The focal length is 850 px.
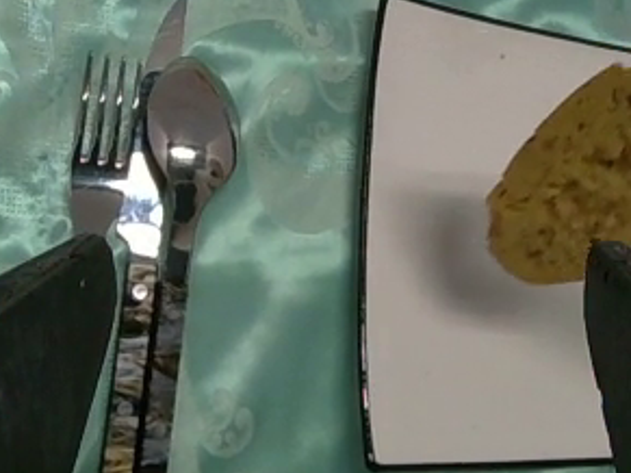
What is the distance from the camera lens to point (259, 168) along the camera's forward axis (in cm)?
37.7

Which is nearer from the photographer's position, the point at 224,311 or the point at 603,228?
the point at 603,228

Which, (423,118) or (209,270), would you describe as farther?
(423,118)

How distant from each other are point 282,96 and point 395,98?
5.2 centimetres

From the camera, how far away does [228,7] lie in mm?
377

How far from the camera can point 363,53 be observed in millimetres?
398

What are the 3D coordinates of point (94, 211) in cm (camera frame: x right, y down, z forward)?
(-8.8, -1.1, 34.7)

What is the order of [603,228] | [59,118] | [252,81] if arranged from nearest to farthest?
[603,228] < [59,118] < [252,81]

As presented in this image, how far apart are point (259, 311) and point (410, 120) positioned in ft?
0.37

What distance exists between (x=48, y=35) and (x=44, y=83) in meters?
0.02

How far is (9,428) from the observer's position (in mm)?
112

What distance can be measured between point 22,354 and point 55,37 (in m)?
0.26

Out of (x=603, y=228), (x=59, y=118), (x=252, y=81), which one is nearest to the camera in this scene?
(x=603, y=228)

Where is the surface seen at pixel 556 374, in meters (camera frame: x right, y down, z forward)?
(0.117, 0.066, 0.413)

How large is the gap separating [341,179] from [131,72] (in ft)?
0.34

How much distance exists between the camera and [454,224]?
0.40 m

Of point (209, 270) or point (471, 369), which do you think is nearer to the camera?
point (209, 270)

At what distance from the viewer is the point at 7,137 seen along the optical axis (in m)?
0.34

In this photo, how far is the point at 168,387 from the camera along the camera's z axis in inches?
13.66

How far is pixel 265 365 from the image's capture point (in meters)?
0.37

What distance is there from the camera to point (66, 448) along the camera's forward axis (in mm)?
133

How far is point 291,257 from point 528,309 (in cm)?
12.0

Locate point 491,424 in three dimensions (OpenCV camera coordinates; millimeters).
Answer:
(81, 86, 395)
